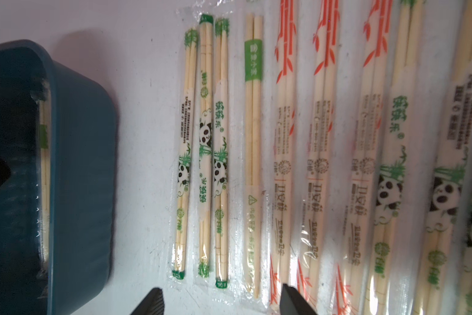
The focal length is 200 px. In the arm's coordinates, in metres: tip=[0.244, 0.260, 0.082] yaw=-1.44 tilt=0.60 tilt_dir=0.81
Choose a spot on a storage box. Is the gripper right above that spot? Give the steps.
Storage box: at (81, 158)
Spot straight below the gripper: (262, 252)
Gap right in the image: about -0.145 m
Gap up in the image: about 0.066 m
Image right, in the arm's axes = (cos(yaw), sin(yaw)) = (cos(-1.44), sin(-1.44)) = (0.130, -0.991)
Image up, in the arm's axes = (-sin(yaw), cos(yaw)) = (0.991, 0.130)
Move = gap right * image right + gap up * image up = -0.145 * (0.130, -0.991) + 0.066 * (0.991, 0.130) = (0.047, 0.152) m
Target = tip + move = (0.244, 0.260) + (0.047, 0.152) = (0.291, 0.412) m
Distance to move = sqrt(0.047^2 + 0.152^2) = 0.159 m
Lined up (within 0.02 m)? 0.159 >= 0.02, so no
